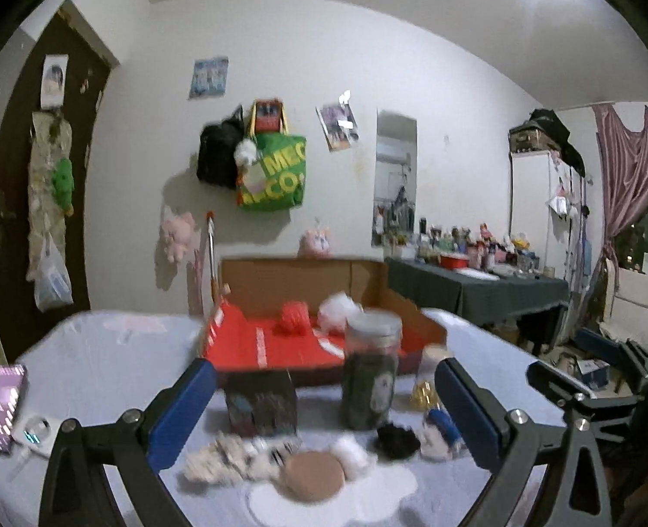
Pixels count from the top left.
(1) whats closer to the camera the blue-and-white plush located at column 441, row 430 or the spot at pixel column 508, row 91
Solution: the blue-and-white plush located at column 441, row 430
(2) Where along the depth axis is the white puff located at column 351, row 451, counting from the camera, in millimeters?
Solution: Roughly 195 mm from the viewpoint.
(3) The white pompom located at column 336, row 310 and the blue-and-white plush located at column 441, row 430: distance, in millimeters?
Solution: 301 mm or so.
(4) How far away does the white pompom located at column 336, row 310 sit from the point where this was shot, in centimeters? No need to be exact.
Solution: It's roughly 49 cm from the lens.
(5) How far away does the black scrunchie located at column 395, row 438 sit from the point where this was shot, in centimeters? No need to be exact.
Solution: Looks like 20 cm.
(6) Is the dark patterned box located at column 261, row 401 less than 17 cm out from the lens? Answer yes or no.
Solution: no
